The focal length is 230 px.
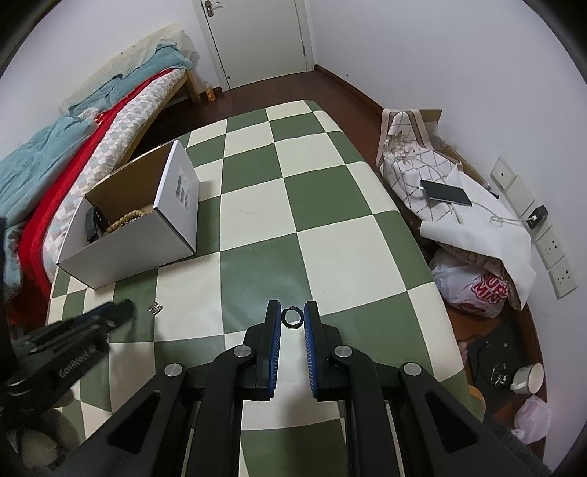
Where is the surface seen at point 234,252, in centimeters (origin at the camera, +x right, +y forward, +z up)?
(-5.3, 20.5, -0.3)

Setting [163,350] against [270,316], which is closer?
[270,316]

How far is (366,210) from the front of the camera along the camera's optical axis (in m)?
0.206

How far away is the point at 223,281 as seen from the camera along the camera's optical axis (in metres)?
0.191

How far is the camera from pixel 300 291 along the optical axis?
176 millimetres

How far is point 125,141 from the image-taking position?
575 mm

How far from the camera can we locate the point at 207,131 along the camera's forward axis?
1.155 ft

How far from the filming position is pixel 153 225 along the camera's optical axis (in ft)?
0.538

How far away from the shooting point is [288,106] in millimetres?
354

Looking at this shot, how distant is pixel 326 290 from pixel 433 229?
1.367 ft

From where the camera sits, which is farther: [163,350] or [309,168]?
[309,168]

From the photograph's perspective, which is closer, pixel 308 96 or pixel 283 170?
pixel 283 170

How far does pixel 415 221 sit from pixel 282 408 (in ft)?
1.972

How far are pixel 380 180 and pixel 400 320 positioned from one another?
2.070 feet

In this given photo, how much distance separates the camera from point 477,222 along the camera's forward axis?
40.0cm

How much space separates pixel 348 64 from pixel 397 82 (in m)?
0.609

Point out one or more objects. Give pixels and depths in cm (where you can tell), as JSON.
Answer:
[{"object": "white cardboard box", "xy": [139, 238], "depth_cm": 16.9}, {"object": "phone", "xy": [445, 191], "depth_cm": 49.2}, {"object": "small metal pin", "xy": [156, 307], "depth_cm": 18.6}, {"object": "cup", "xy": [528, 378]}, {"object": "small black ring", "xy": [292, 317]}]

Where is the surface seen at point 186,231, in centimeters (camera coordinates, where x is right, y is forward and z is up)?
(-10.1, 20.0, 1.7)
